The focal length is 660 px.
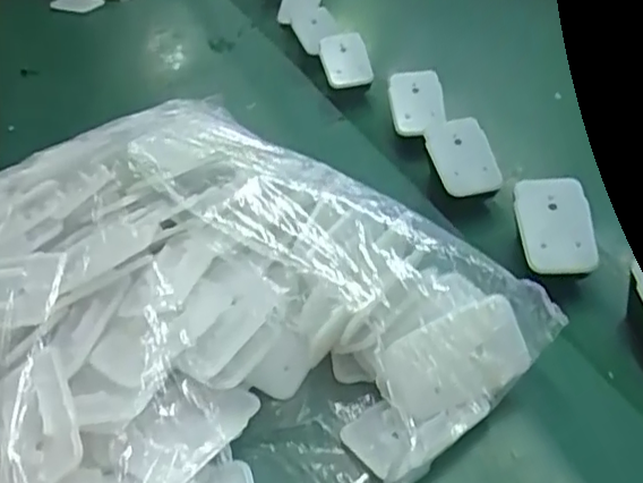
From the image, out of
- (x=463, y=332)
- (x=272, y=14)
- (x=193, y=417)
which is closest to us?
(x=193, y=417)

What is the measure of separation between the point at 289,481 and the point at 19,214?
212 millimetres

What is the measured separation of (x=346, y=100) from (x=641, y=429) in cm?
36.8

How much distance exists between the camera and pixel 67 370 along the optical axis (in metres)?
0.315

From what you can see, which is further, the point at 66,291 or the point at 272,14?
the point at 272,14

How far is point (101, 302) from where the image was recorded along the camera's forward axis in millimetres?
337

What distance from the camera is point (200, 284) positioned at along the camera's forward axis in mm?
335

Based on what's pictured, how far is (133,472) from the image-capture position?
283 millimetres

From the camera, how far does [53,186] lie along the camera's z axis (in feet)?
1.294

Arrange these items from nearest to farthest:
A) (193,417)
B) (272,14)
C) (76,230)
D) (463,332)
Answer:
(193,417) → (463,332) → (76,230) → (272,14)

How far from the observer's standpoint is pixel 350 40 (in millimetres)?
595

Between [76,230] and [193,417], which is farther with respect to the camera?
[76,230]

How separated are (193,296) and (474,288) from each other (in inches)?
5.45

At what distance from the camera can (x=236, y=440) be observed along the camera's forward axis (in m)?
0.319

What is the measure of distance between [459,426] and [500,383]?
32mm

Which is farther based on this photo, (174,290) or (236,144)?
(236,144)

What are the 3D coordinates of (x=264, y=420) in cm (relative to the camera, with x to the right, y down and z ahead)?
(-2.9, 8.9, 33.0)

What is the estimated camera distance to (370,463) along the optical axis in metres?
0.312

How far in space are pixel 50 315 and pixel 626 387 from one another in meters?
0.300

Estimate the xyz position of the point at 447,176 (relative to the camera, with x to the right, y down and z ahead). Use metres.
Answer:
(0.087, -0.045, 0.458)

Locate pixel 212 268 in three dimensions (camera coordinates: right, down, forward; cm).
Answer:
(-5.7, 1.4, 34.5)

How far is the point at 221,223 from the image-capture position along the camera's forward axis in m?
0.342

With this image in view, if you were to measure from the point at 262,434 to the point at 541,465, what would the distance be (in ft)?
0.436
